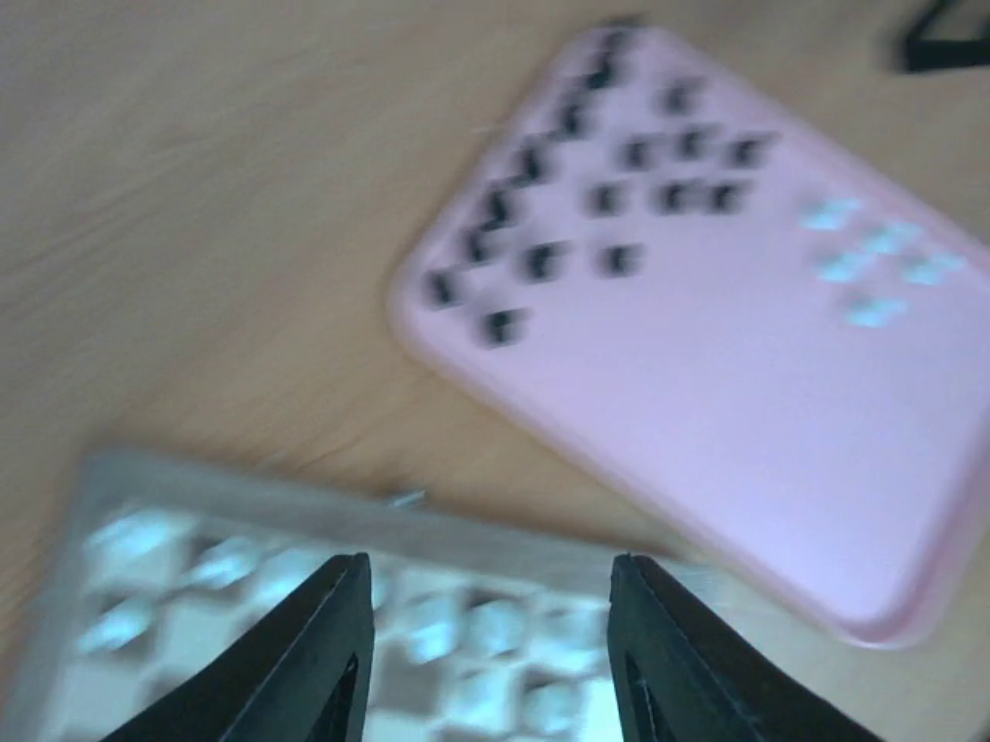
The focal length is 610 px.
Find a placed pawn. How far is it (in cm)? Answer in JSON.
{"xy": [129, 619], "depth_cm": 25.2}
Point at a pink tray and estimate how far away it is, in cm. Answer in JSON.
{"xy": [744, 331], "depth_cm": 32.1}
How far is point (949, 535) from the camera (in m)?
0.309
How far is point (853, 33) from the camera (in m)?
0.360
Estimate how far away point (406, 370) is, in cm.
30.4
